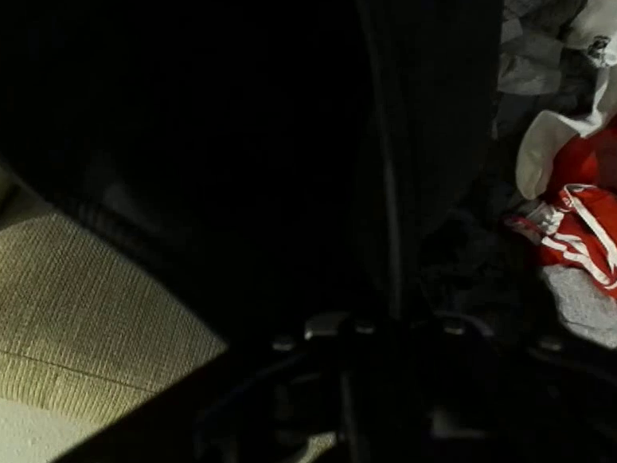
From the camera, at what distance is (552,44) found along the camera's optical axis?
0.684 m

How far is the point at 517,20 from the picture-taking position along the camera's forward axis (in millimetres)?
641

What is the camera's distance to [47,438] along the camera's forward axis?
2.466 feet

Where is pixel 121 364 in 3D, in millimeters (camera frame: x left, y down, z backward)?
(207, 147, -628)

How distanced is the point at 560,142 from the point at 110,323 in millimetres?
605

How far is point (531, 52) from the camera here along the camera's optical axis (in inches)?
26.42

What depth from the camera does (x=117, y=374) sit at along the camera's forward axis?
24.63 inches

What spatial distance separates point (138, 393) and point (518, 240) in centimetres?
52.1

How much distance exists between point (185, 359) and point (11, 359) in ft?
0.603

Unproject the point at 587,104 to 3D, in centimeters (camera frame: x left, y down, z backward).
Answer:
(-34.4, -15.6, -75.3)

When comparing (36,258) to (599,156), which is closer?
(36,258)

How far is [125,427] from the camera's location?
0.093m

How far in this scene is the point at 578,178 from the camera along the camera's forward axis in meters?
0.775

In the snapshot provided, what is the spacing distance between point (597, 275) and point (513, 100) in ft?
0.752

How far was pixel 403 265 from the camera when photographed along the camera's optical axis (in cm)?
13.4

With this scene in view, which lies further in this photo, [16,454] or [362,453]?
[16,454]

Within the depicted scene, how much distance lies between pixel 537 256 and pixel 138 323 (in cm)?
51.3

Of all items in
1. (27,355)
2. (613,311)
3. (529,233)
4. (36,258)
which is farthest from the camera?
(529,233)

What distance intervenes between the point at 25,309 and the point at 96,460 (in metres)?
0.596

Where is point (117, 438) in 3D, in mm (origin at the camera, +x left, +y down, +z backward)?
(30, 33, -90)

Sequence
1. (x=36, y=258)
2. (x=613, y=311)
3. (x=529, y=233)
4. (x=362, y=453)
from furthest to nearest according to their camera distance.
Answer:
(x=529, y=233), (x=613, y=311), (x=36, y=258), (x=362, y=453)

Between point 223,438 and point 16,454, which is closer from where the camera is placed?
point 223,438

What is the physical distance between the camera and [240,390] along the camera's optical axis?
0.105 meters
